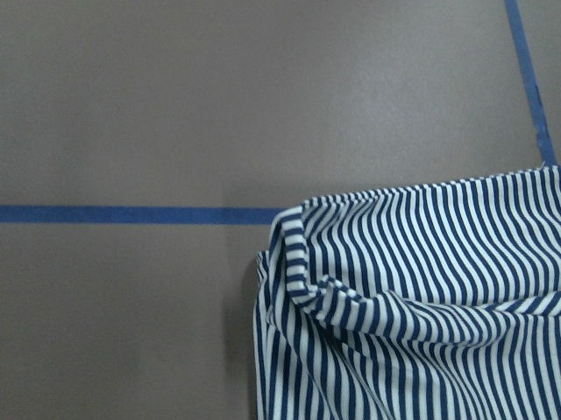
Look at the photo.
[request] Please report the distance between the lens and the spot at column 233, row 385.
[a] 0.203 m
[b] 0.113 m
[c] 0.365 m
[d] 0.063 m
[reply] a
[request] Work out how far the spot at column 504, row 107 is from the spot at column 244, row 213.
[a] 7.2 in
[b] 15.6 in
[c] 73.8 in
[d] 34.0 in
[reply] a
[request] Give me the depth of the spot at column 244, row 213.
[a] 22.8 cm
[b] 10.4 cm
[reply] a
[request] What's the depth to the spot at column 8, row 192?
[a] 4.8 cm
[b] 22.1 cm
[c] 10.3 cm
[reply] b
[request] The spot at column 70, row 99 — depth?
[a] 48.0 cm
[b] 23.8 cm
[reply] b
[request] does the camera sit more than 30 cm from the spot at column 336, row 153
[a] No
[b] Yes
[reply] a
